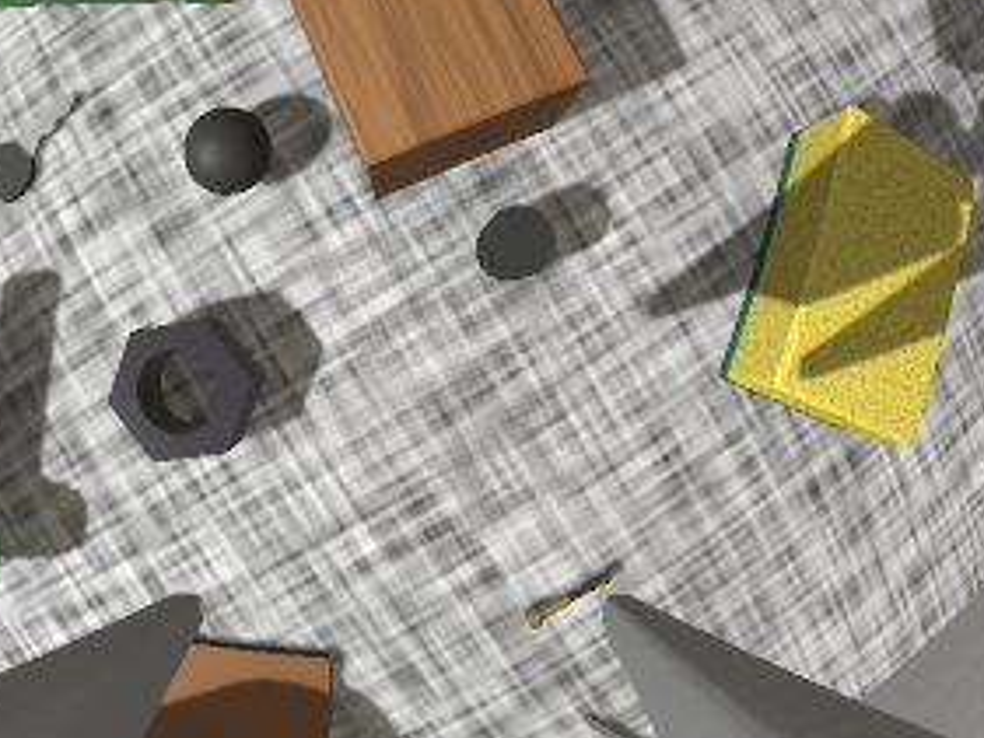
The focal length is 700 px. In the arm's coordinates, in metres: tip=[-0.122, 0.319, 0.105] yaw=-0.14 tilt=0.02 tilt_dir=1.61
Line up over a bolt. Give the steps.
Bolt: pixel (565, 599)
Where the gripper would land: (404, 467)
Error right in the image ≈ 0.051 m
Error up in the image ≈ -0.043 m
Image right, in the arm's axes = (cos(yaw), sin(yaw)) = (cos(-0.14), sin(-0.14)) = (0.990, -0.140)
Image up, in the arm's axes = (-sin(yaw), cos(yaw)) = (0.140, 0.990)
Move = error right × image right + error up × image up = 0.051 × (0.990, -0.140) + (-0.043) × (0.140, 0.990) = (0.044, -0.050) m
Target = tip + move = (-0.122, 0.319) + (0.044, -0.050) = (-0.078, 0.269) m
Length of the move = √(0.044² + (-0.050)²) = 0.067 m
Lined up before the move (within 0.02 m)? 0.067 ≥ 0.02, so no
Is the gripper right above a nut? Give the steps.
Nut: pixel (152, 407)
Where the gripper would land: (404, 467)
Error right in the image ≈ -0.075 m
Error up in the image ≈ 0.018 m
Image right, in the arm's axes = (cos(yaw), sin(yaw)) = (cos(-0.14), sin(-0.14)) = (0.990, -0.140)
Image up, in the arm's axes = (-sin(yaw), cos(yaw)) = (0.140, 0.990)
Move = error right × image right + error up × image up = -0.075 × (0.990, -0.140) + 0.018 × (0.140, 0.990) = (-0.072, 0.028) m
Target = tip + move = (-0.122, 0.319) + (-0.072, 0.028) = (-0.194, 0.347) m
Length of the move = √((-0.072)² + 0.028²) = 0.077 m
Lined up (within 0.02 m)? 0.077 ≥ 0.02, so no
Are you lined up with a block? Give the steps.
Block: pixel (425, 19)
Where the gripper would land: (404, 467)
Error right in the image ≈ 0.005 m
Error up in the image ≈ 0.118 m
Image right, in the arm's axes = (cos(yaw), sin(yaw)) = (cos(-0.14), sin(-0.14)) = (0.990, -0.140)
Image up, in the arm's axes = (-sin(yaw), cos(yaw)) = (0.140, 0.990)
Move = error right × image right + error up × image up = 0.005 × (0.990, -0.140) + 0.118 × (0.140, 0.990) = (0.021, 0.116) m
Target = tip + move = (-0.122, 0.319) + (0.021, 0.116) = (-0.101, 0.435) m
Length of the move = √(0.021² + 0.116²) = 0.118 m
Lined up (within 0.02 m)? 0.118 ≥ 0.02, so no
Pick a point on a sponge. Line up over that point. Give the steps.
Sponge: pixel (852, 278)
Where the gripper would land: (404, 467)
Error right in the image ≈ 0.126 m
Error up in the image ≈ 0.056 m
Image right, in the arm's axes = (cos(yaw), sin(yaw)) = (cos(-0.14), sin(-0.14)) = (0.990, -0.140)
Image up, in the arm's axes = (-sin(yaw), cos(yaw)) = (0.140, 0.990)
Move = error right × image right + error up × image up = 0.126 × (0.990, -0.140) + 0.056 × (0.140, 0.990) = (0.133, 0.038) m
Target = tip + move = (-0.122, 0.319) + (0.133, 0.038) = (0.011, 0.357) m
Length of the move = √(0.133² + 0.038²) = 0.138 m
Lined up before the move (within 0.02 m)? 0.138 ≥ 0.02, so no
